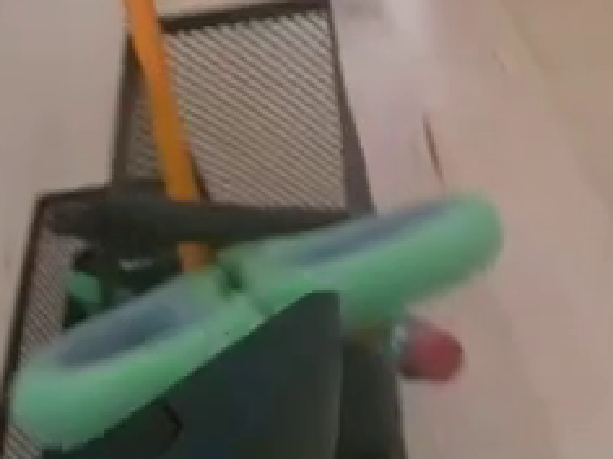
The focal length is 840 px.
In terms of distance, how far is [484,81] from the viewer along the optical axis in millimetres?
329

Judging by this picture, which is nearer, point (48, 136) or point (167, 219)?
point (167, 219)

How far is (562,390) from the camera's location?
0.809 feet

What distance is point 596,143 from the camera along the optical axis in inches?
11.82

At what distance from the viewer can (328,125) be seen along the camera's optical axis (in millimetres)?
243

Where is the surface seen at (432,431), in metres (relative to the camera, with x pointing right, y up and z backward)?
(0.038, -0.060, -0.248)

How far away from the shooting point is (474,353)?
26.0cm

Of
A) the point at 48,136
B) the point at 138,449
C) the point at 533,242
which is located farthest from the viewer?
the point at 48,136

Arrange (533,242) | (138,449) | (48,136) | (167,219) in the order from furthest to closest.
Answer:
1. (48,136)
2. (533,242)
3. (167,219)
4. (138,449)

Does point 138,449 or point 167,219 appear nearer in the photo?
point 138,449

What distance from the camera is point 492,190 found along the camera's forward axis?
296 millimetres

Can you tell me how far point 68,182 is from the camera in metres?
0.339

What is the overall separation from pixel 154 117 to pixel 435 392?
12.3 centimetres

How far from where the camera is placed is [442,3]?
1.191 feet

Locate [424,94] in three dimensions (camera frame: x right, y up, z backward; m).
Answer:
(0.048, 0.054, -0.331)

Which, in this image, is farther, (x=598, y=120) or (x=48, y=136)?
(x=48, y=136)

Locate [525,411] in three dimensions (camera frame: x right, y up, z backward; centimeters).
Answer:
(6.6, -5.4, -24.5)

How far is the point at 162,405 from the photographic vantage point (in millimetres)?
74

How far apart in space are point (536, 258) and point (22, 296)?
17.2cm

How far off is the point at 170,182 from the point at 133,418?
12.3 centimetres

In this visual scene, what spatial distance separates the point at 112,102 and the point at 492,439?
0.696 ft

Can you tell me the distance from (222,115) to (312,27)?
1.35 inches

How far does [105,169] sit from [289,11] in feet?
0.470
